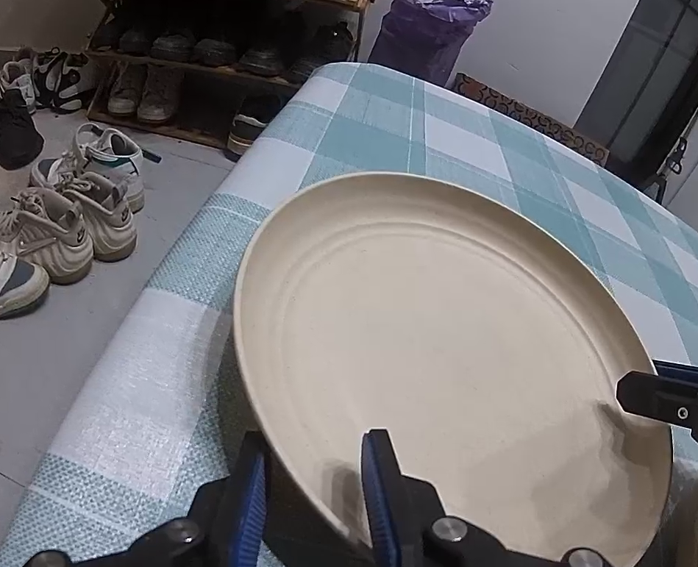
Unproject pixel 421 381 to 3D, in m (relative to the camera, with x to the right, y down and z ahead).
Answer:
(0.028, 0.036, 0.166)

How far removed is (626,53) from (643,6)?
236mm

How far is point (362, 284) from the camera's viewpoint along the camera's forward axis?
187 mm

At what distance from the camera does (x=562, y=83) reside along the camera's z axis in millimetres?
1043

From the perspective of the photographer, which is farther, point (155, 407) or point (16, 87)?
point (16, 87)

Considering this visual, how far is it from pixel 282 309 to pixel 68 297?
66.6 cm

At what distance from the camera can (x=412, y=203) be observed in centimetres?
22.2

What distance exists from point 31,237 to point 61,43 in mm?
1015

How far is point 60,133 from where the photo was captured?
94.6 centimetres

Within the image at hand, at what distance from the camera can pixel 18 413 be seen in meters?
0.50

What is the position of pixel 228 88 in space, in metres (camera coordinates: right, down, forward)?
(-0.320, -0.542, 1.131)

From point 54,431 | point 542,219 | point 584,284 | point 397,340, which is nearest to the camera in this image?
point 397,340

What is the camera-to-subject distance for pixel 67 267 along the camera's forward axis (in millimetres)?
628

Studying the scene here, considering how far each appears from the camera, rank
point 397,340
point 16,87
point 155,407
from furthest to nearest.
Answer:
1. point 16,87
2. point 397,340
3. point 155,407

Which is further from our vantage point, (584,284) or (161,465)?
(584,284)

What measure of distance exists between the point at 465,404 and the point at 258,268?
93mm

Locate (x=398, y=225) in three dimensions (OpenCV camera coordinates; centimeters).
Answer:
(2.4, -2.8, 21.7)

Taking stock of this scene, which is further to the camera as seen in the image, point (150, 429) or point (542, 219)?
point (542, 219)

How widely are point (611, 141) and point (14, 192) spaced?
7.128 feet

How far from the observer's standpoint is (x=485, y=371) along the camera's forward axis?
18.0 centimetres

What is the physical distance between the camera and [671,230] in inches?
17.72

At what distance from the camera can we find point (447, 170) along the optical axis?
318 mm
